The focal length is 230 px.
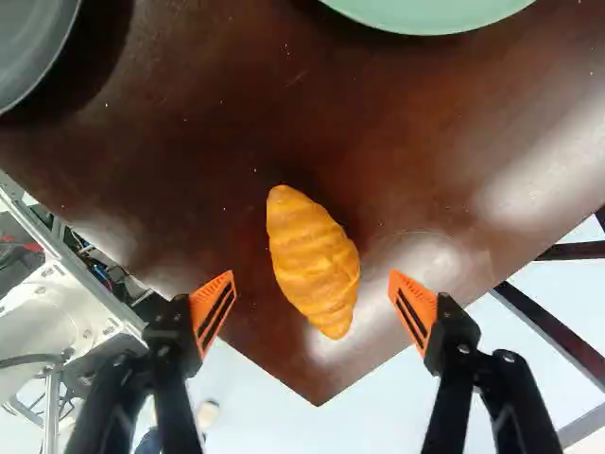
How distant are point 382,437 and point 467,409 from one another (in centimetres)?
185.3

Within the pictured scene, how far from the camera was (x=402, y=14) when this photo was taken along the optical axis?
13.9 centimetres

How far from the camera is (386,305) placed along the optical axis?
223 mm

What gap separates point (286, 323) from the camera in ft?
0.748

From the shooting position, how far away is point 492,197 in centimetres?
19.1

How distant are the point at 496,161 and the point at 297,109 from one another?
0.166 m

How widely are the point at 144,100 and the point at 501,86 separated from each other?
0.267 metres

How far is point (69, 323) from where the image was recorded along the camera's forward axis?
1.424 feet

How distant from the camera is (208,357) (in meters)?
1.218

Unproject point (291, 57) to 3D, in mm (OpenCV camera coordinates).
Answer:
(-14, -125, 158)

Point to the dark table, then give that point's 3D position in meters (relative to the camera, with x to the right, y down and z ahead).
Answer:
[235,122], at (-0.057, -0.085, 0.170)

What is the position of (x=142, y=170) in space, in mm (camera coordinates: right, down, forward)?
(-135, -52, 179)

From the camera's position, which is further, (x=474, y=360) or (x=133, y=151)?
(x=133, y=151)

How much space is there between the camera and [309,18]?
0.151 meters

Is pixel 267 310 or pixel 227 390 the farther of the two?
pixel 227 390

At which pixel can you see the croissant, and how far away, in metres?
[313, 262], 0.161 metres

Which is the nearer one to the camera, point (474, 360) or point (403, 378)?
point (474, 360)

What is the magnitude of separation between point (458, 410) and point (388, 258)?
0.132 m

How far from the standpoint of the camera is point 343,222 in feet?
0.646
